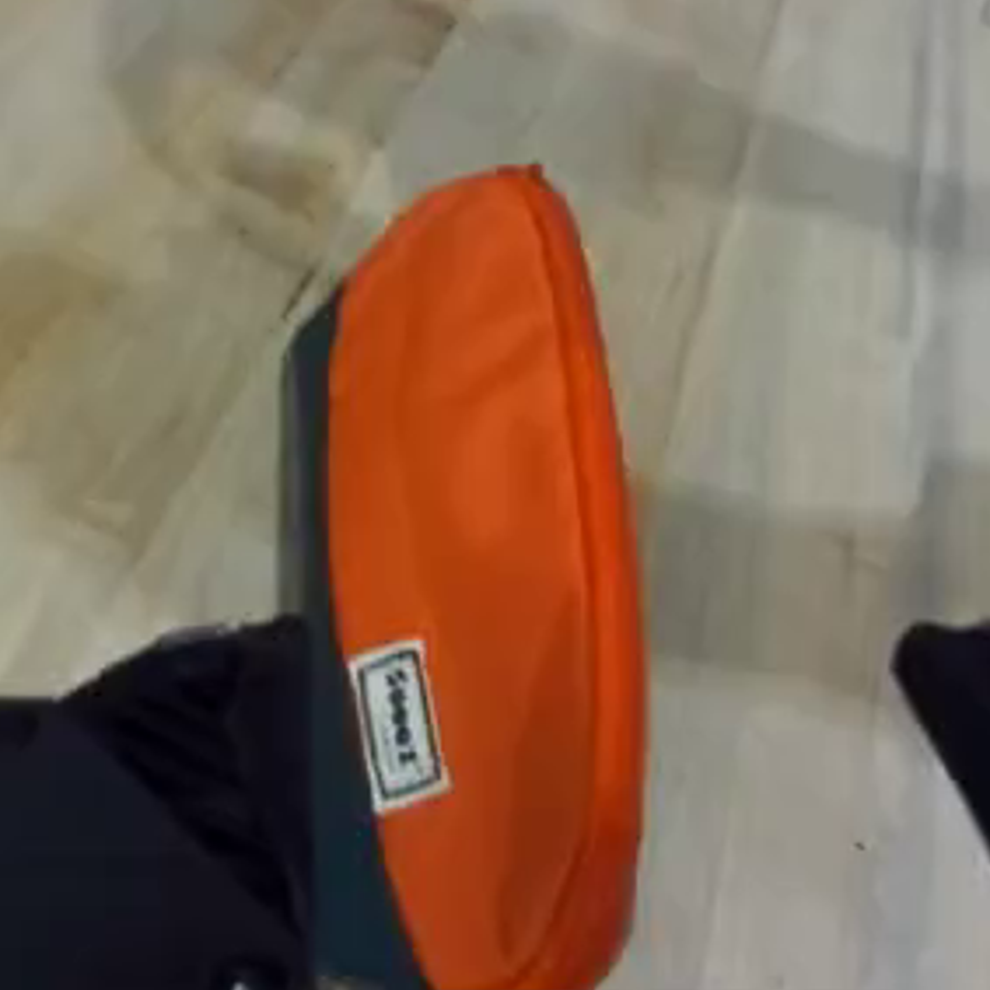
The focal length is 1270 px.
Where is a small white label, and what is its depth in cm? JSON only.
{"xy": [400, 725], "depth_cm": 29.0}
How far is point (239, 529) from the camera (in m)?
0.359
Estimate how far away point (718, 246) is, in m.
0.515
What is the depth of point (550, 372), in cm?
29.2
